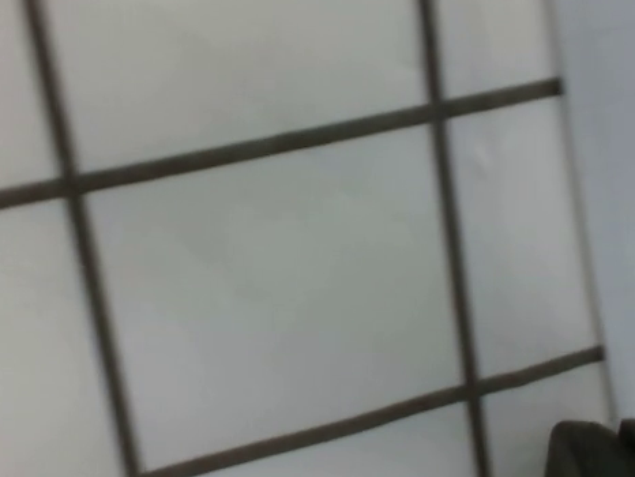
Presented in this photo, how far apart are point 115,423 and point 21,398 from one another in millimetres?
14

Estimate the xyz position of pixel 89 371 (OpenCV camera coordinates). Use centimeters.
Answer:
(-3.5, 2.0, 12.4)

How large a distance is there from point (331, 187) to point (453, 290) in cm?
2.8

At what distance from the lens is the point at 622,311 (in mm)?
145

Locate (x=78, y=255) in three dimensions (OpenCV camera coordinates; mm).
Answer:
(-36, 3, 121)

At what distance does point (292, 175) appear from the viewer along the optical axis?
129 millimetres

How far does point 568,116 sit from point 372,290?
44 mm

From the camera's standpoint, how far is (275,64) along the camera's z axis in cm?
12.6

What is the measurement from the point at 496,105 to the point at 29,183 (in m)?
0.074

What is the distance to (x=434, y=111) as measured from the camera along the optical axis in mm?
134

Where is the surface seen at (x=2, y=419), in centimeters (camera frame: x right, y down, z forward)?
(-4.7, 2.7, 12.1)

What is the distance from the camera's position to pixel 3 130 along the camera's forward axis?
11.7cm

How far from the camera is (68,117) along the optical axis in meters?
0.119

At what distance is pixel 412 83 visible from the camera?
132 millimetres

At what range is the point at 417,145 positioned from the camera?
0.134 metres

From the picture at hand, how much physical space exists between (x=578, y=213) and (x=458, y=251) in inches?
0.88

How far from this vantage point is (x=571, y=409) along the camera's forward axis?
147 millimetres
